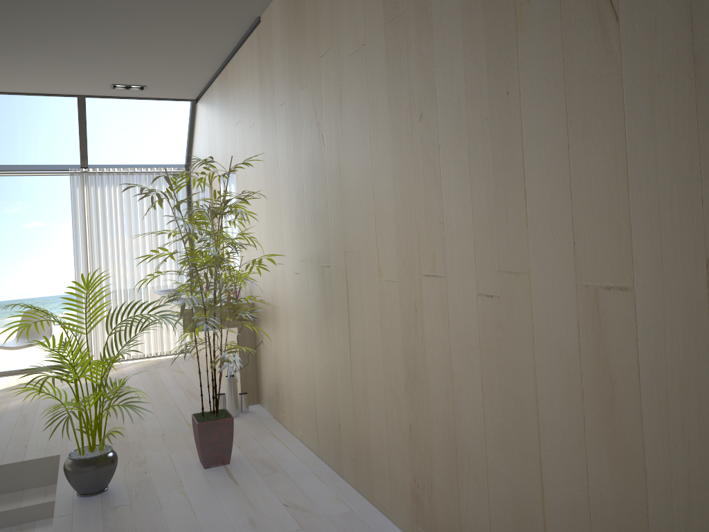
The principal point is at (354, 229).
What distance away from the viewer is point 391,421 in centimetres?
262

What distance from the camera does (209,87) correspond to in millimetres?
5827

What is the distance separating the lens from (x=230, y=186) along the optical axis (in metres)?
5.21

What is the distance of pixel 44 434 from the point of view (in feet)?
13.7

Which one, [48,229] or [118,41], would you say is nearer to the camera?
[118,41]

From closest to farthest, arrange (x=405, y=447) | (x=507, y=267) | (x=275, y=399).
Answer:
(x=507, y=267), (x=405, y=447), (x=275, y=399)

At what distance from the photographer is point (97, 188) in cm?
653

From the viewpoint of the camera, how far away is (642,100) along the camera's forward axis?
1.39 metres

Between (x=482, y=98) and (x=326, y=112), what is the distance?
1.34m

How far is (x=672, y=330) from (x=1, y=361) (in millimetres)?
16956

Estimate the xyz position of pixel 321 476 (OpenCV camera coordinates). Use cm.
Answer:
(-17, 129, 320)

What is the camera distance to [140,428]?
421 centimetres

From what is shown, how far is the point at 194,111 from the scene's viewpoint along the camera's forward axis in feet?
21.4

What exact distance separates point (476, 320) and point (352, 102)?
1.27 m

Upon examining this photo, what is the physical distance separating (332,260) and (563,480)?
1712mm

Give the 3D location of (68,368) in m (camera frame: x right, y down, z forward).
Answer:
(-1.45, 0.71, 3.11)

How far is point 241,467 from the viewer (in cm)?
339

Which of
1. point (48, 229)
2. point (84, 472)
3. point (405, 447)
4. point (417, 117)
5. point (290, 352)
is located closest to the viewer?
point (417, 117)

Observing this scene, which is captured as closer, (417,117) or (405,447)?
(417,117)

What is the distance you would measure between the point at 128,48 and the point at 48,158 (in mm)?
12635

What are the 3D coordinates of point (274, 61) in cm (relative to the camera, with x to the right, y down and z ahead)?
(-51, -106, 390)

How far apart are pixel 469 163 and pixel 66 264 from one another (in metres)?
15.9

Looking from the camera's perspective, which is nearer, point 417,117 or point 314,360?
point 417,117
